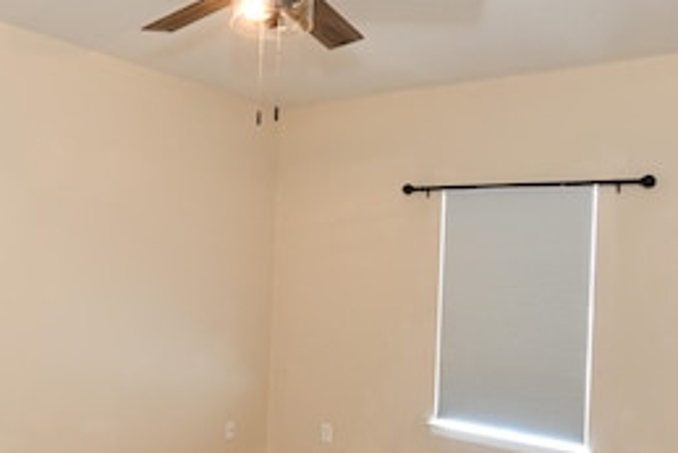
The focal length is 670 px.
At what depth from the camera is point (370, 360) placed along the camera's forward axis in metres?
4.29

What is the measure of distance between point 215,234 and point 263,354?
0.96m

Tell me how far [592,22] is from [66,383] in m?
3.00

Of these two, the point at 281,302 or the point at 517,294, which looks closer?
the point at 517,294

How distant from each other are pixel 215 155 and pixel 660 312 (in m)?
2.59

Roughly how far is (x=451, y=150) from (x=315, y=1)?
2.29 meters

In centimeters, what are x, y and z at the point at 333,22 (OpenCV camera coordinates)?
(-4, -62, 213)

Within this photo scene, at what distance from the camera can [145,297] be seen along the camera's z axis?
373cm

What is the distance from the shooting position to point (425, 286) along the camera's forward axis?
413 centimetres

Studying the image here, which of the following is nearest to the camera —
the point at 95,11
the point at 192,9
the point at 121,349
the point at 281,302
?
the point at 192,9

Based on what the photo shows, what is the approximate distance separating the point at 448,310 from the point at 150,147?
6.49 ft

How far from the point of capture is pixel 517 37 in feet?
10.9

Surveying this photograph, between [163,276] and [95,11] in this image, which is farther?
[163,276]

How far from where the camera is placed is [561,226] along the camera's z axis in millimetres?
3766

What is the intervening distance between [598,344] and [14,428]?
116 inches

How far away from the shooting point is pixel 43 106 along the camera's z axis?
3179mm

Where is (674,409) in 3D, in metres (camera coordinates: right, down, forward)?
(1.57, 0.89, 3.46)

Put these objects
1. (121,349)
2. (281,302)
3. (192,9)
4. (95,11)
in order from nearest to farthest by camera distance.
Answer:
1. (192,9)
2. (95,11)
3. (121,349)
4. (281,302)

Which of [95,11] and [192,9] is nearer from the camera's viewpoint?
[192,9]

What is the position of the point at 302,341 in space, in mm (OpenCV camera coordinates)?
(-285, 793, 4548)

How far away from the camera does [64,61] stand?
10.7 ft

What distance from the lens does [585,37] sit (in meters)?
3.33

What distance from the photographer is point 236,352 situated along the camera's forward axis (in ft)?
14.4
